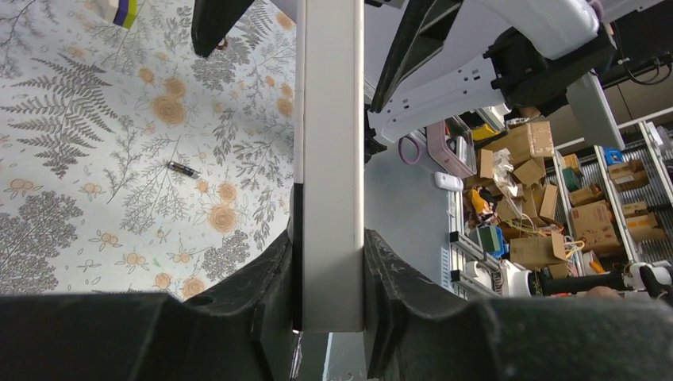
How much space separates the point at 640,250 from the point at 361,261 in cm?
413.1

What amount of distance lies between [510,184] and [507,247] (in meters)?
0.573

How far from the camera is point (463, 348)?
0.041 m

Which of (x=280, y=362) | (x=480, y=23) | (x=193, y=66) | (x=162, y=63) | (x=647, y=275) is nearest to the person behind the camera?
(x=280, y=362)

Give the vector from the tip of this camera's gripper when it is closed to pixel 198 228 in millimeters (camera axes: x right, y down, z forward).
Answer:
(-189, 28, 316)

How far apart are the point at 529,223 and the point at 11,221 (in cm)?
358.1

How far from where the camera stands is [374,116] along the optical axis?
0.544 m

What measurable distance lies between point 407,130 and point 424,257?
15.54 inches

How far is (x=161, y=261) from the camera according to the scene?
1.383 ft

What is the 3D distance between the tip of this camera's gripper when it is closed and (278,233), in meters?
0.418

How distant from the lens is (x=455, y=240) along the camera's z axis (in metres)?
0.928

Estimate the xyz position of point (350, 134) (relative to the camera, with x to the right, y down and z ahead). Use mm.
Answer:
(4, -21, 120)

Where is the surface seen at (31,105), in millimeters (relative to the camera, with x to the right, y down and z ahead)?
(-341, -99, 376)

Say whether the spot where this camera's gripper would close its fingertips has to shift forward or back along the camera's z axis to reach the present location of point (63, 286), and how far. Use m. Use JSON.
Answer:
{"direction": "forward", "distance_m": 0.200}

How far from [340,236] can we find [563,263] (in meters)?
3.487

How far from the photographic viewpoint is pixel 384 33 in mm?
755

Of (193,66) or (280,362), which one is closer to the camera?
(280,362)

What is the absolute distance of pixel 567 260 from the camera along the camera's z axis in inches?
115.95

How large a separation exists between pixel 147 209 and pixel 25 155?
0.424 ft

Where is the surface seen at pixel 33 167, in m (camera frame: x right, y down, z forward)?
(-0.326, -0.029, 0.361)

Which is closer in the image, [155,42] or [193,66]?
[155,42]

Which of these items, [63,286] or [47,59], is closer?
[63,286]

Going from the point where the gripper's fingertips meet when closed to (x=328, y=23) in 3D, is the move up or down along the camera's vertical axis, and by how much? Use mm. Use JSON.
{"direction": "up", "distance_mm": 80}

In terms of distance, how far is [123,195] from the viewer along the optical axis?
413 millimetres

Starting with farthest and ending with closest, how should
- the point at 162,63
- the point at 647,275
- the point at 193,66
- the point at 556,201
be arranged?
the point at 556,201
the point at 647,275
the point at 193,66
the point at 162,63

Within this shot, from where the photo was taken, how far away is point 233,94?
575 millimetres

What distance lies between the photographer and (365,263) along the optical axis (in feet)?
0.383
